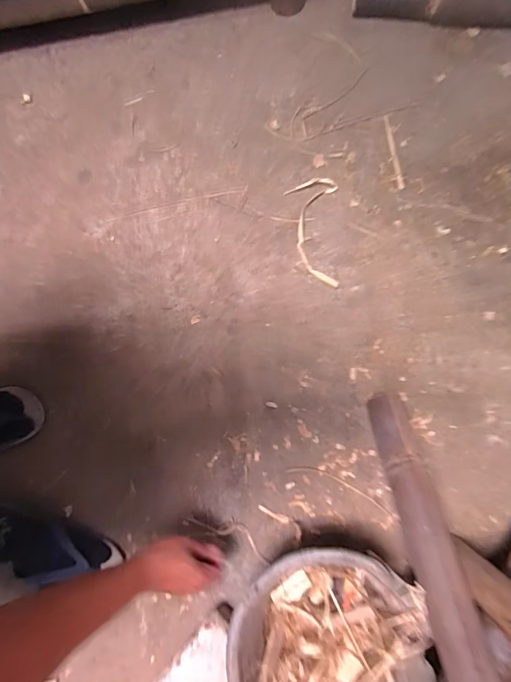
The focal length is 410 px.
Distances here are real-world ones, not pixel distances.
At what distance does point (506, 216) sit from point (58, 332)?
0.913 m

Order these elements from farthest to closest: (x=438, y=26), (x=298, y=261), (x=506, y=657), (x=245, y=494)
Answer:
(x=438, y=26), (x=298, y=261), (x=245, y=494), (x=506, y=657)

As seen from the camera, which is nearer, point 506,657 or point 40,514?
point 506,657

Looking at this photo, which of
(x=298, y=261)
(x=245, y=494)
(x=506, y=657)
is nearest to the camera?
(x=506, y=657)

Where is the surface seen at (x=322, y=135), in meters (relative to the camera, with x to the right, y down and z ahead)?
(0.147, -0.454, 0.910)

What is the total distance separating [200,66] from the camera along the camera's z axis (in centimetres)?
95.1

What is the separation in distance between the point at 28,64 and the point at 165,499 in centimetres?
102.0

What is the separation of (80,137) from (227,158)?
0.328m

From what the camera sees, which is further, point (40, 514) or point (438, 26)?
point (438, 26)

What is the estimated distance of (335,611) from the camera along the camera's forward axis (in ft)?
1.952

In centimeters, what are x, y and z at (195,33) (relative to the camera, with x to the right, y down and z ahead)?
(-14.1, -72.6, 97.1)

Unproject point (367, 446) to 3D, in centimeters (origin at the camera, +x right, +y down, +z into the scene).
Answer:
(20.3, 19.0, 74.4)

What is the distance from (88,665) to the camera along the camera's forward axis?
27.53 inches

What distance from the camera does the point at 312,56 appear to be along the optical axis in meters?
0.934

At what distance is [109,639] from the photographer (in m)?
0.707

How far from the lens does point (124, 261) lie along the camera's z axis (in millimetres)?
833

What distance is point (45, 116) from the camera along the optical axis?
0.916 m

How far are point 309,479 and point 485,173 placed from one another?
0.712 metres

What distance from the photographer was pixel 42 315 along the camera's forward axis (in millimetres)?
813

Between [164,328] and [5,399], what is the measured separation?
0.323 m

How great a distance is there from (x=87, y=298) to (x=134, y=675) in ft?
2.175

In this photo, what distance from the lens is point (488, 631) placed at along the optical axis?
0.546 m

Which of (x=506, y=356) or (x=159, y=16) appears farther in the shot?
(x=159, y=16)
